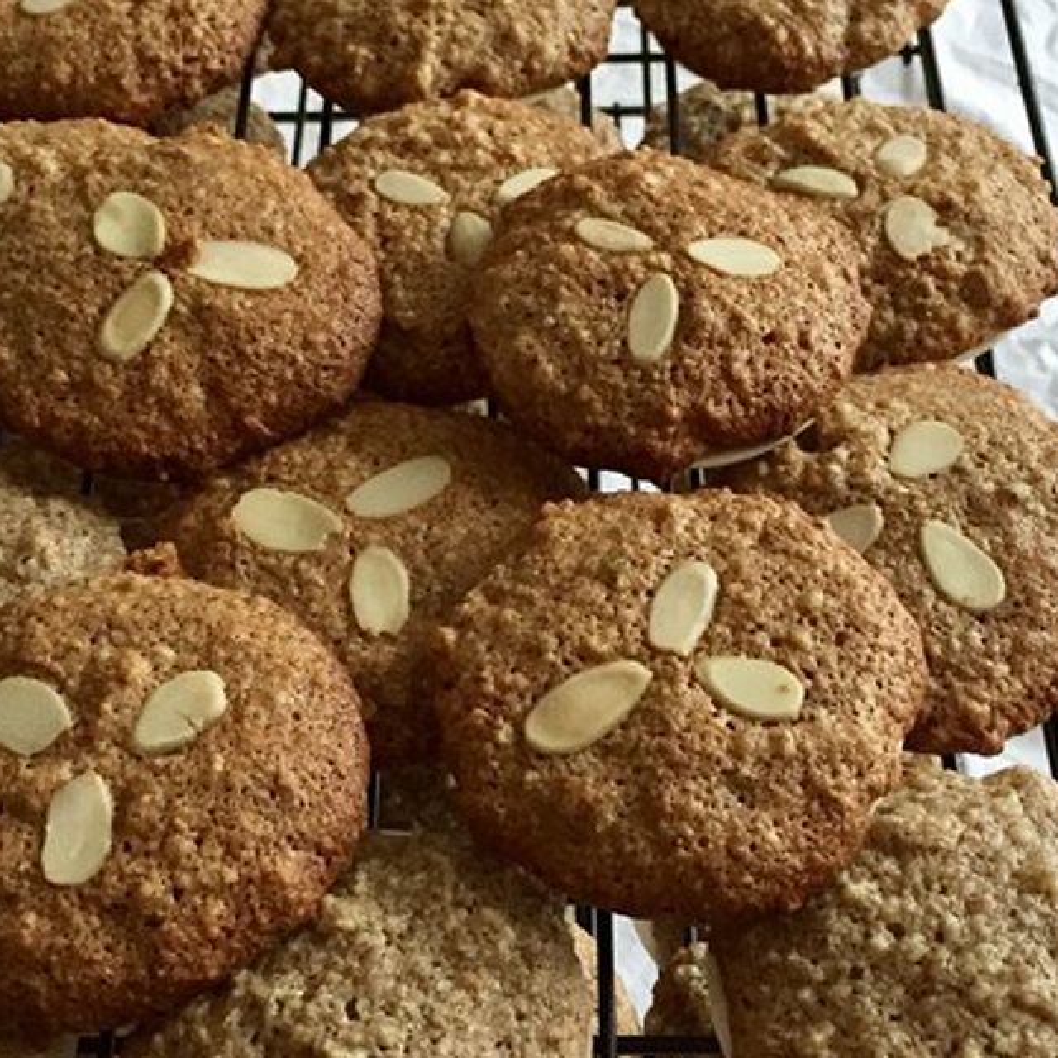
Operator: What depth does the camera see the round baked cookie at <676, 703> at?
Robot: Around 16.4 inches.
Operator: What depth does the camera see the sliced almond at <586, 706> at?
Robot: Around 16.5 inches.
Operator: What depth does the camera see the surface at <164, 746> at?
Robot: Around 16.2 inches.
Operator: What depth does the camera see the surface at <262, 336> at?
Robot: Around 18.1 inches.
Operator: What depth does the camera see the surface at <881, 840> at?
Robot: Around 16.6 inches.
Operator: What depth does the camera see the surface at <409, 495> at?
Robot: Around 18.0 inches.
